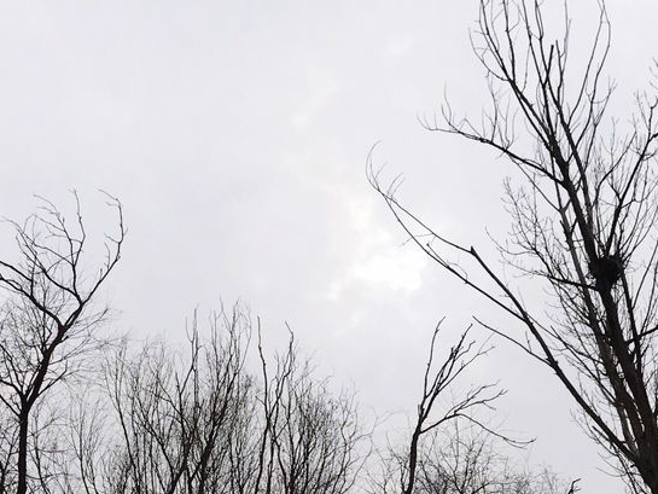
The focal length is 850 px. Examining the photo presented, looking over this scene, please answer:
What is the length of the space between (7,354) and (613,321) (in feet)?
21.9

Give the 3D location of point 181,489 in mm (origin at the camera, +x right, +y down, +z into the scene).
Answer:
(-1133, 1866, 6465)

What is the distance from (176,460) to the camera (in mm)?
6713

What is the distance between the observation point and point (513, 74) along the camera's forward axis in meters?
4.20

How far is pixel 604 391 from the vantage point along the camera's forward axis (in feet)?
13.3

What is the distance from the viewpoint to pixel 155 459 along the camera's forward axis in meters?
6.85

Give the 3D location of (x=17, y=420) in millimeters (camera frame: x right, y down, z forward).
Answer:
(-3164, 1767, 8503)

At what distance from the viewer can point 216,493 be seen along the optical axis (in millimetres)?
5641

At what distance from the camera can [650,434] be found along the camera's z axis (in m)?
3.51

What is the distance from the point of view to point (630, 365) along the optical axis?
3762mm

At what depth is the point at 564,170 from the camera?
4116mm

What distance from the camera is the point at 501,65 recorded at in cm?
423

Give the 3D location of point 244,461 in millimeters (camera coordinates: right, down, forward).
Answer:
(-618, 1568, 6157)
